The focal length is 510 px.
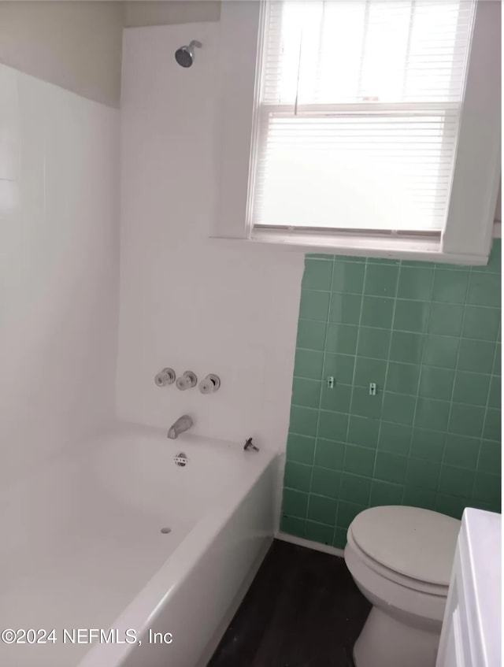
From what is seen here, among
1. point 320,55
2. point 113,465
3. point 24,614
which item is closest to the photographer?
point 24,614

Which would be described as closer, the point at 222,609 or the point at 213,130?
the point at 222,609

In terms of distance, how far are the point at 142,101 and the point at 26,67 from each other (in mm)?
546

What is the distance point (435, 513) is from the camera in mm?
1717

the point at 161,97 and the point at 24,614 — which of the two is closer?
the point at 24,614

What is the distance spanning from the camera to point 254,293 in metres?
2.12

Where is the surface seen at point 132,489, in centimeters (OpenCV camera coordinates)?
(-52, 69, 224)

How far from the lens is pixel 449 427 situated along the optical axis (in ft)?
6.39

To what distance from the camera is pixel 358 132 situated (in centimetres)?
191

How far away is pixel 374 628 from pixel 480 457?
0.74 meters

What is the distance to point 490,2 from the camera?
1.65m

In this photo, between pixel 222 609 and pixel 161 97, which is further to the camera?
pixel 161 97

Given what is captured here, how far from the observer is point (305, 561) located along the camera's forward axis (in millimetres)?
2119

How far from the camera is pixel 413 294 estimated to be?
75.2 inches

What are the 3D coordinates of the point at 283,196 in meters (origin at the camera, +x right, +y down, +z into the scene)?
(0.13, -0.55, 2.04)

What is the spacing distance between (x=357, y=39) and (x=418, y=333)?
1.09 meters

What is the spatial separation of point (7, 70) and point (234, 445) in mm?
1605

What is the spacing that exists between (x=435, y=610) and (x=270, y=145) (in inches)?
66.6

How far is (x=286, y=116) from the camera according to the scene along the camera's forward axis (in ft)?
6.52

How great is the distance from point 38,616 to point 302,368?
49.4 inches

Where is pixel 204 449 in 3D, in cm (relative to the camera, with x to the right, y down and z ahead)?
(-20, 50, 218)

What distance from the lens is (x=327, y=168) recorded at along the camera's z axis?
77.7 inches

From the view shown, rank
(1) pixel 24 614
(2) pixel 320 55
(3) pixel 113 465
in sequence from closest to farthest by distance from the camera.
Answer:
(1) pixel 24 614 → (2) pixel 320 55 → (3) pixel 113 465
